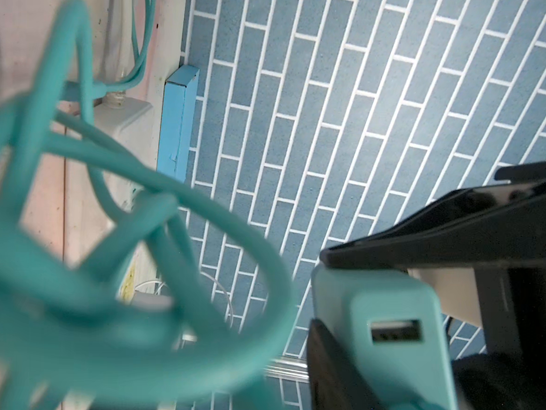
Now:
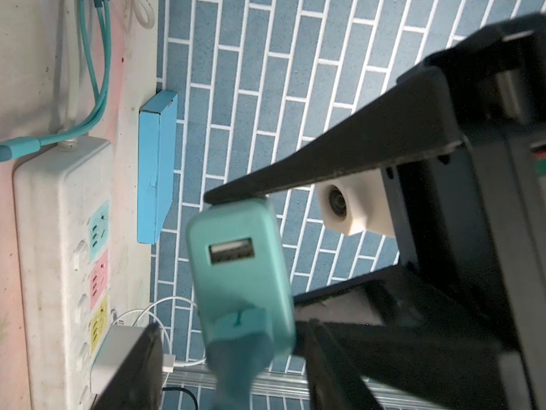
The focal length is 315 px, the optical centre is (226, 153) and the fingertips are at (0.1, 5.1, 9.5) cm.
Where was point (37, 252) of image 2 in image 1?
[84, 207]
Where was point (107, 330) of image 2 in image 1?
[133, 295]
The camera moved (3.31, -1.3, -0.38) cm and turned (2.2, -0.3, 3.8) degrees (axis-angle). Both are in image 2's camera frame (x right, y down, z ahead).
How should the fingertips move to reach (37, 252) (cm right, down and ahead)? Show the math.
Match in image 1: (84, 207)
Lens distortion: small
Without the rotation = (84, 207) rotated by (-2.2, 0.3, -3.8) degrees = (89, 229)
Disparity in x = 89 - 37 = 52 px
Pixels from centre = 89 - 226 = -137 px
Depth = (focal length * move right - pixels from centre * move ahead) / disparity = (315 * 3.31 - (-137) * (-0.38)) / 52 = (1042.65 - 52.06) / 52 = 990.59 / 52 = 19.0 cm
Right of the camera: about -11.5 cm
Down from the camera: about 5.6 cm
From the fingertips = (right, down, depth) - fingertips = (-11.5, 5.6, 19.0) - (0.1, 5.1, 9.5) = (-11.6, 0.5, 9.5) cm
If I closed now, would that point be between the fingertips? no
